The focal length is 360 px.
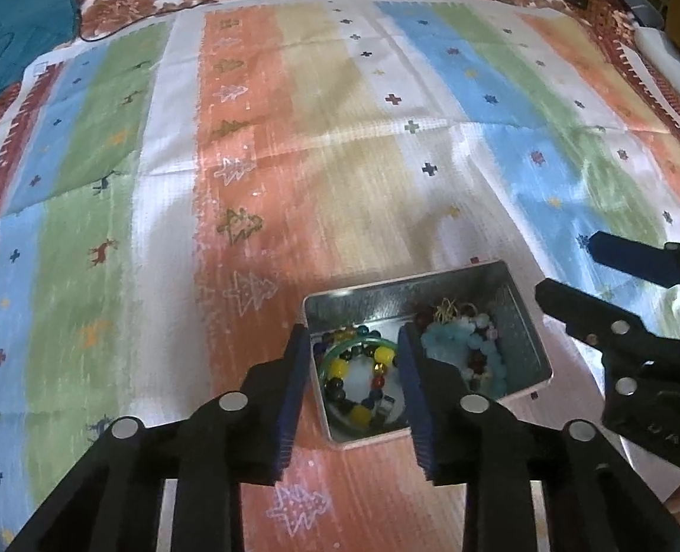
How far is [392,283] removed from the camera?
0.222 m

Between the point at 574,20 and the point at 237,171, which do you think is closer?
the point at 237,171

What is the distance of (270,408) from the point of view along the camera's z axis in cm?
8.0

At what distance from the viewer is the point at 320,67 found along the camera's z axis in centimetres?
41.6

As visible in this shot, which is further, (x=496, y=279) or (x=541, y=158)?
(x=541, y=158)

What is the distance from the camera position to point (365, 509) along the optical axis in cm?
20.3

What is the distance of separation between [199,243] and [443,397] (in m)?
0.262

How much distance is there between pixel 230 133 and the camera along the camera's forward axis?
356 millimetres

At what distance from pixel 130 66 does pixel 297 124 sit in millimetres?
318

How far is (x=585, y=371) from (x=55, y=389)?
42.9 cm

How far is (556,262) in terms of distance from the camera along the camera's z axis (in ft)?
0.979

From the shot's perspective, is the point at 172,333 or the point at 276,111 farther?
the point at 276,111

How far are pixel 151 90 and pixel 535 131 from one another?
50.1cm

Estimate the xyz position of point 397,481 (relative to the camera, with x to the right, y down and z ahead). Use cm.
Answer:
(3.7, 13.9, 21.4)

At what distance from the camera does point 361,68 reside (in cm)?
41.5

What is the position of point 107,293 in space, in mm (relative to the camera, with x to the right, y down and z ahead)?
(-199, 19, 266)

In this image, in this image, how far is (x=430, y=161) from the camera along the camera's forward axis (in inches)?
13.70
